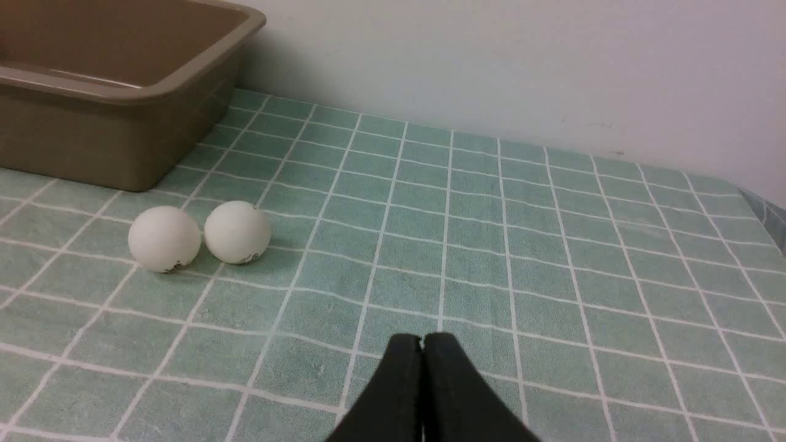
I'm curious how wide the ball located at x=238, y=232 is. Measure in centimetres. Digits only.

4

